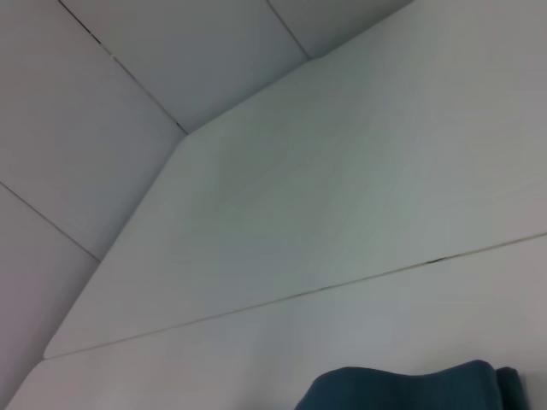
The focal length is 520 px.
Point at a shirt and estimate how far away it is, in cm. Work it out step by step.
Location: (410, 389)
Edges: (312, 384), (522, 384)
Size in the image = 522 - 312 = 210 px
Actual size ~ 11.8 cm
Depth = focal length * actual size / size in the image = 520 * 11.8 / 210 = 29.2 cm
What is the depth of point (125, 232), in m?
0.999
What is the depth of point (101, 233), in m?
1.020
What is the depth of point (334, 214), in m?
0.551
